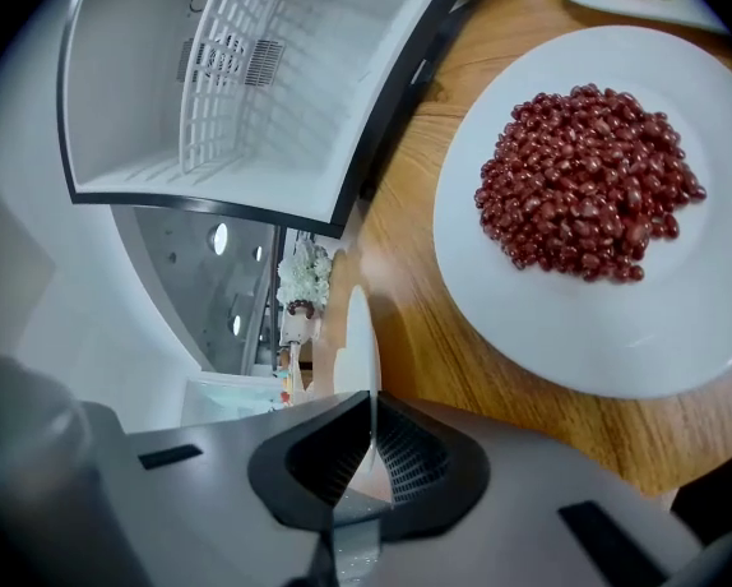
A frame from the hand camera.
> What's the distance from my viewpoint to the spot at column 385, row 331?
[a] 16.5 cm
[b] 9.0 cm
[a] 16.5 cm
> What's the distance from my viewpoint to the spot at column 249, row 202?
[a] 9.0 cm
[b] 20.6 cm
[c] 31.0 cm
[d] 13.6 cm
[b] 20.6 cm
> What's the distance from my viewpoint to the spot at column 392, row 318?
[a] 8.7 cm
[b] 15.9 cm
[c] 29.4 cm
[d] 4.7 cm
[b] 15.9 cm
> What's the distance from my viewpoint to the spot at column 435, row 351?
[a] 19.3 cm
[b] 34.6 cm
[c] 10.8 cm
[c] 10.8 cm
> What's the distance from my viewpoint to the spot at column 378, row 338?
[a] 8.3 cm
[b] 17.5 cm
[b] 17.5 cm
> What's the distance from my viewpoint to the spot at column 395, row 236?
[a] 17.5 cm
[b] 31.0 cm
[a] 17.5 cm
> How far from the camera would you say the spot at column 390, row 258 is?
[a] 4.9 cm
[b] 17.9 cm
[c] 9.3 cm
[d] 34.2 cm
[b] 17.9 cm
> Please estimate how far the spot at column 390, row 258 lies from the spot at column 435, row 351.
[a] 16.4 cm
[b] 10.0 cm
[b] 10.0 cm
